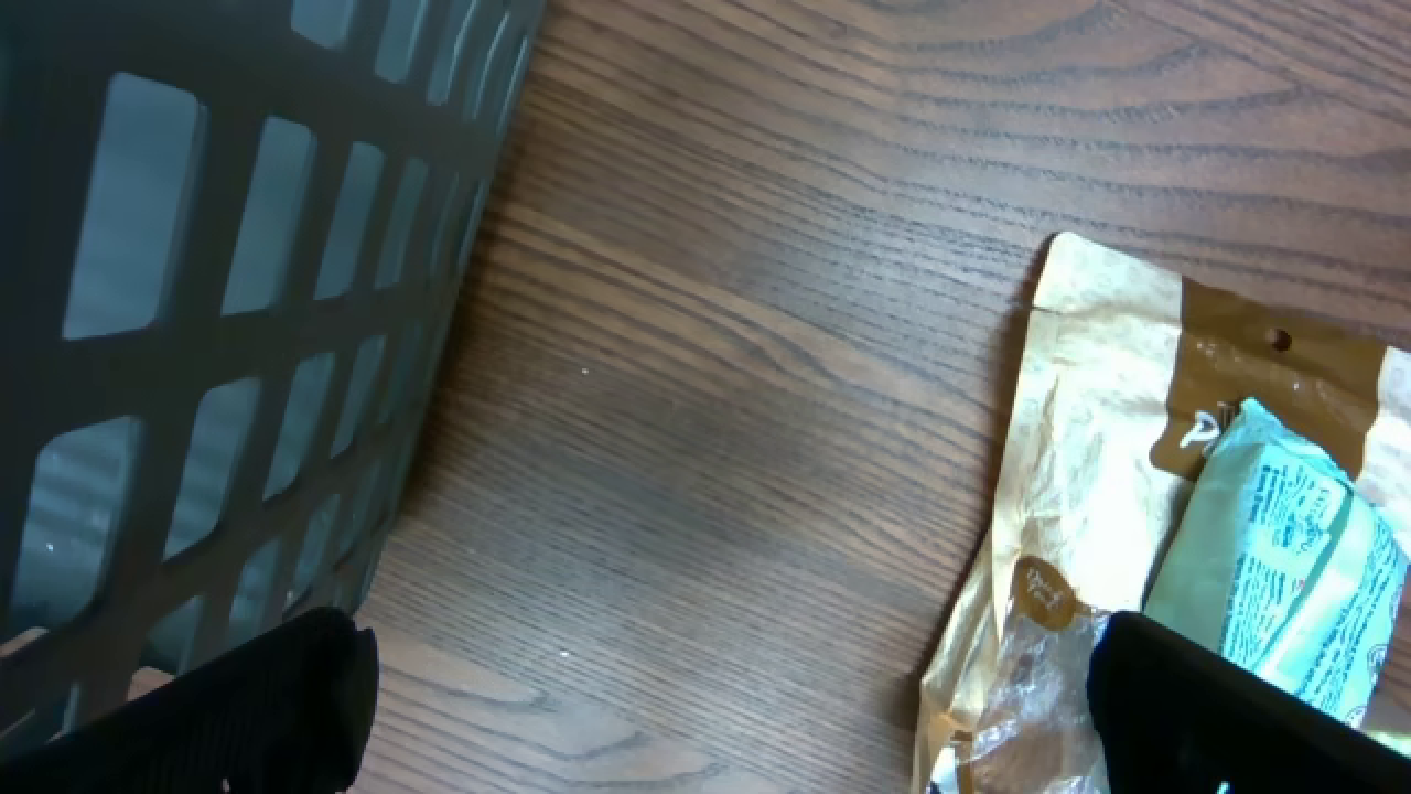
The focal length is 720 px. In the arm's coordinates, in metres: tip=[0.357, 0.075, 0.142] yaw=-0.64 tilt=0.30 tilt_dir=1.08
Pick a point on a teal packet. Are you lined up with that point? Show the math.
Teal packet: pixel (1282, 576)
Going straight down, the gripper lands at: (725, 425)
Gap right in the image ≈ 0.154 m
Gap up in the image ≈ -0.029 m
Image right, in the arm's axes = (cos(yaw), sin(yaw)) = (cos(-0.64), sin(-0.64)) = (0.802, -0.597)
Image up, in the arm's axes = (-sin(yaw), cos(yaw)) = (0.597, 0.802)
Move = gap right × image right + gap up × image up = 0.154 × (0.802, -0.597) + (-0.029) × (0.597, 0.802) = (0.106, -0.115) m
Goal = tip + move = (0.357, 0.075) + (0.106, -0.115) = (0.463, -0.040) m
Distance to move = √(0.106² + (-0.115)²) = 0.156 m
Lined up (within 0.02 m)? 0.156 ≥ 0.02, so no
